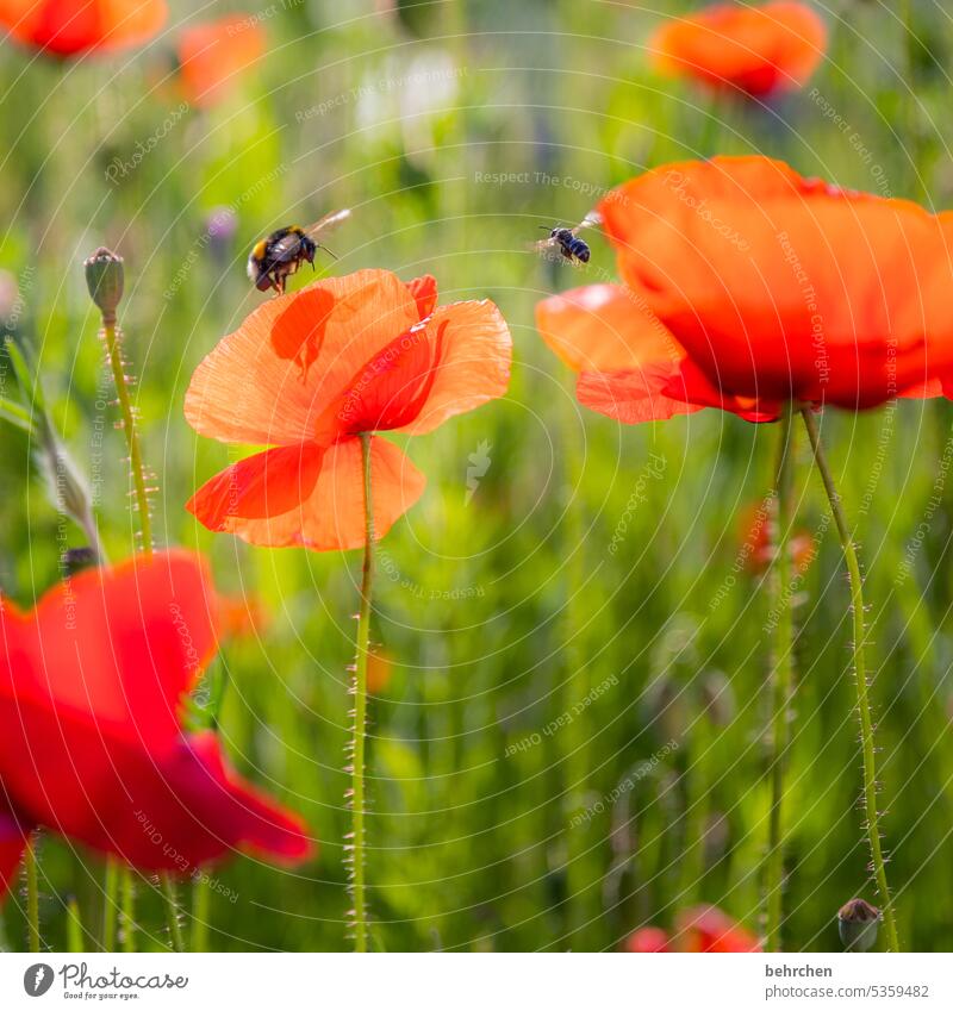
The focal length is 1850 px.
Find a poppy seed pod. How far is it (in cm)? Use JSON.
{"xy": [105, 281], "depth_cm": 34.5}
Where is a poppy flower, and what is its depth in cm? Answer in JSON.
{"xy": [335, 401], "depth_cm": 33.5}
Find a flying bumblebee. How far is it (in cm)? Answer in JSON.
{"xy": [288, 251], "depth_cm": 38.5}
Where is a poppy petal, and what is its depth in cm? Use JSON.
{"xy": [297, 359], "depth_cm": 32.9}
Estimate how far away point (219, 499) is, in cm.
33.9
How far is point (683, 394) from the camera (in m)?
0.355
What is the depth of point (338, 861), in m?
0.488
